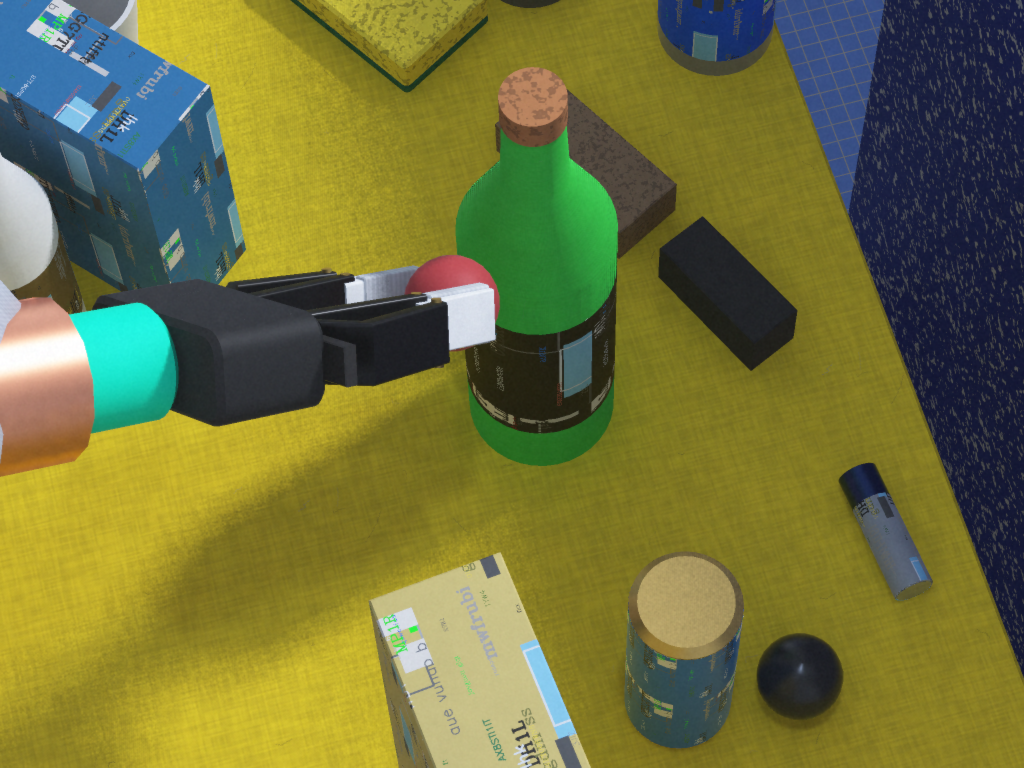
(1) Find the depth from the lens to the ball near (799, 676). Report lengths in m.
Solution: That's 1.37 m.
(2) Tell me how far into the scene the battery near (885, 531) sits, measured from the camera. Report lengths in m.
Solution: Approximately 1.43 m.
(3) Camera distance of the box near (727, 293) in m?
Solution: I'd estimate 1.48 m.
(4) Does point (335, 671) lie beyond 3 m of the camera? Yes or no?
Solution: No.
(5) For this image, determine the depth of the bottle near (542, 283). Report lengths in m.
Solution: Roughly 1.30 m.
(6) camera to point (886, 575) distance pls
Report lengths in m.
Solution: 1.43 m, roughly.
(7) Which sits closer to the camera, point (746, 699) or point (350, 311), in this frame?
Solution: Looks like point (350, 311).
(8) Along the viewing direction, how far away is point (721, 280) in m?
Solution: About 1.48 m from the camera.
